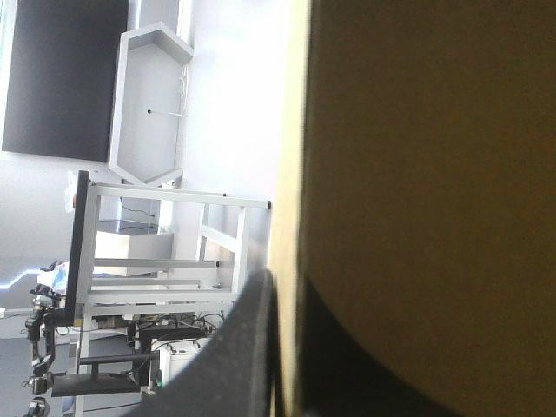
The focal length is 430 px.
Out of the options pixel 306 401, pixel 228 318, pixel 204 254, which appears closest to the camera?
pixel 306 401

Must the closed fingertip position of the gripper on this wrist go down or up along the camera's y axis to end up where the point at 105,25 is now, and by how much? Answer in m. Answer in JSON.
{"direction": "up", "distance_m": 1.269}

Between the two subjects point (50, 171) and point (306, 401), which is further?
point (50, 171)

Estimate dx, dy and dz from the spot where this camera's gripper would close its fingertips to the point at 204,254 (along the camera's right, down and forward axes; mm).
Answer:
(-538, 489, 3173)

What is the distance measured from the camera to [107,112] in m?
3.42

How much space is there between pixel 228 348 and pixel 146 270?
10.540ft

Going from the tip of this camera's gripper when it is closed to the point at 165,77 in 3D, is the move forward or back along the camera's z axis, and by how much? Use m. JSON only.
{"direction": "forward", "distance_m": 3.296}

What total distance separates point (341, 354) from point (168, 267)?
320.1 cm

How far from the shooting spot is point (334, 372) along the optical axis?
2.74 inches

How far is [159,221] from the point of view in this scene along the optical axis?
12.380 feet

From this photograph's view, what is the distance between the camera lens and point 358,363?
2.85 inches

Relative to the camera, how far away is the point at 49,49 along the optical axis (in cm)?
320.5

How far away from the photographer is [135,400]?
2.54 meters

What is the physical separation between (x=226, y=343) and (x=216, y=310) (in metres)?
2.86

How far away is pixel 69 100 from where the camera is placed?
3.31m

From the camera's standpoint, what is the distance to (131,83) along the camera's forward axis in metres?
3.32

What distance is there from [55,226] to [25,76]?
1193 mm

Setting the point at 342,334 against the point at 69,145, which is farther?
the point at 69,145

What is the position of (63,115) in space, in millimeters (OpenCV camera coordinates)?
(-1613, -546, 3318)

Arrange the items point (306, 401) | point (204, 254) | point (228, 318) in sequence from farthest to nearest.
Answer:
1. point (204, 254)
2. point (228, 318)
3. point (306, 401)

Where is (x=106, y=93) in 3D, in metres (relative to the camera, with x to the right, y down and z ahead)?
(-1.318, -0.737, 3.392)

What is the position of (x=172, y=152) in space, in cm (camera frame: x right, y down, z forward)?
(-83.6, -28.4, 351.8)

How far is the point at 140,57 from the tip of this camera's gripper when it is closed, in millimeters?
3515

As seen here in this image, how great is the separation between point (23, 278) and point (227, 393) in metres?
4.07

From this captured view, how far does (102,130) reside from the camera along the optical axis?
3.44 metres

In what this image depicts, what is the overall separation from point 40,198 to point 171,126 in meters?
1.20

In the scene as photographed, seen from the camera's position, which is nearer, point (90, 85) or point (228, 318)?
point (228, 318)
